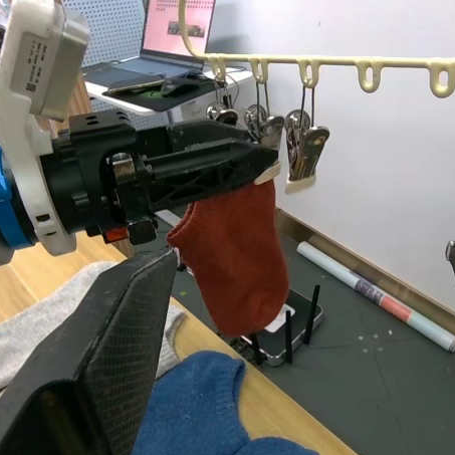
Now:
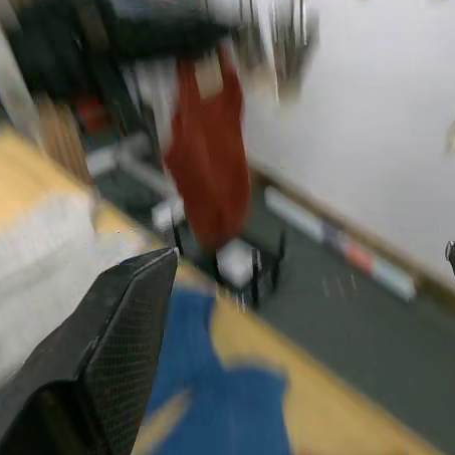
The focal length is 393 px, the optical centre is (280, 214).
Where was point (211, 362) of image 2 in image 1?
[239, 438]
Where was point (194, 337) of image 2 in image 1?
[222, 411]
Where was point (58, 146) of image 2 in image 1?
hidden
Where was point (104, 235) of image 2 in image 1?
hidden
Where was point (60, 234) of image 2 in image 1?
hidden
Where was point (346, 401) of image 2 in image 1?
out of view
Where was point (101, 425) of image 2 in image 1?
on the gripper
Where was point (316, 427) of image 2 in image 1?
out of view
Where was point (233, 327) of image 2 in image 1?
[262, 401]
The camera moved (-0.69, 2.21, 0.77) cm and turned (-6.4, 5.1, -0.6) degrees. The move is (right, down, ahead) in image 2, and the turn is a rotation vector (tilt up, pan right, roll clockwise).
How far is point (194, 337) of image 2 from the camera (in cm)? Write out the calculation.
Match in image 1: (222, 411)
Lens distortion: small
Corrected for the turn = (222, 411) rotated by (6.4, -5.1, 0.6) degrees = (188, 361)
Shift in y = 361 − 337 = 24 px
Pixels from centre = 361 − 214 = 147 px
Depth = (focal length × move down − pixels from centre × move ahead) / shift = (393 × 2.21 − 147 × 0.77) / 24 = (868.53 − 113.19) / 24 = 755.34 / 24 = 31.5 cm
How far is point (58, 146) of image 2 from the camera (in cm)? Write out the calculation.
Match in image 1: hidden, so can't triangulate
Depth by eye ≈ 49.4 cm
